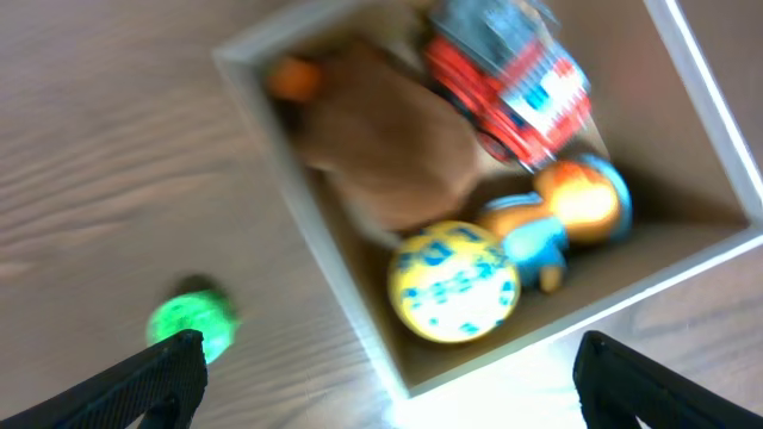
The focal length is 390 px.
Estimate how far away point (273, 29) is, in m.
0.18
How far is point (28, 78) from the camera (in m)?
0.29
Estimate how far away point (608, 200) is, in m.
0.22
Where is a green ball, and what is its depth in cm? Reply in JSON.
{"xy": [197, 310], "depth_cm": 26.4}
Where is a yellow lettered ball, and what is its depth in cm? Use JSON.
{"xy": [454, 280], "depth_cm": 18.3}
